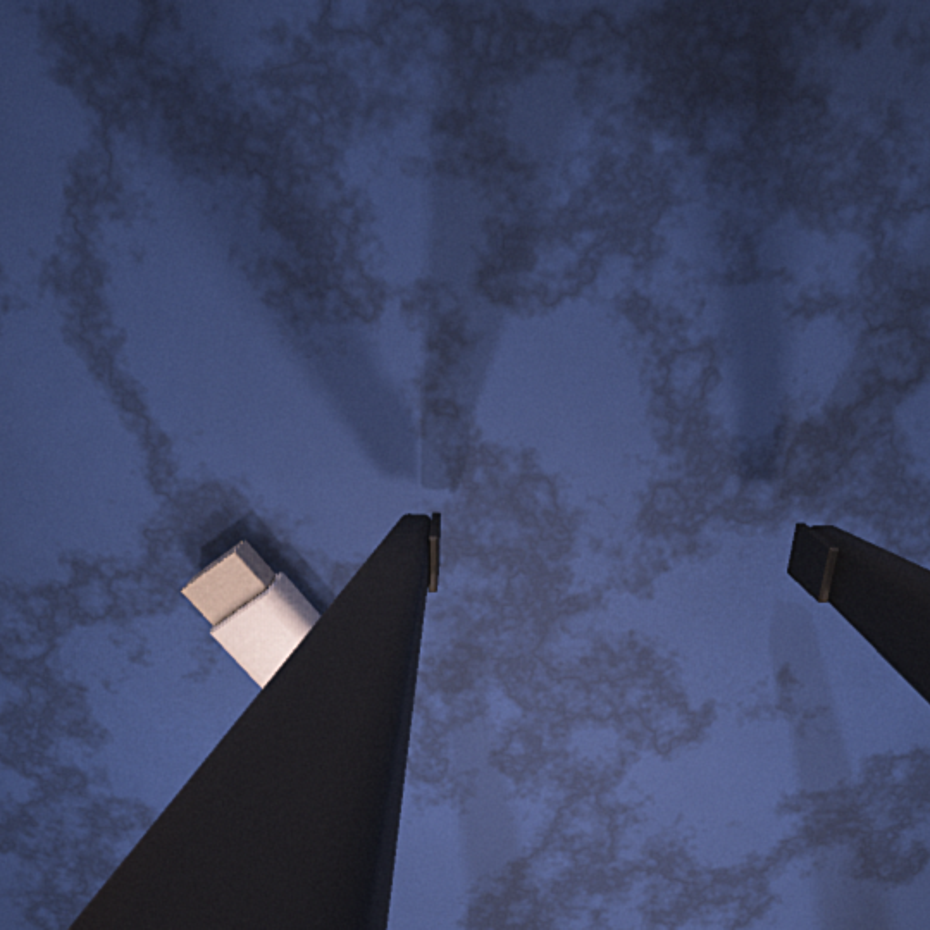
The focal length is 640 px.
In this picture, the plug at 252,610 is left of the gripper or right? left
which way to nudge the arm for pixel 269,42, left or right left
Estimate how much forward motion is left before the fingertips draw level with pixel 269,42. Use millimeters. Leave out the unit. 19
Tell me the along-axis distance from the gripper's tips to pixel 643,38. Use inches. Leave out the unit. 0.8
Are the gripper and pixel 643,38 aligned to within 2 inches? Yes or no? no
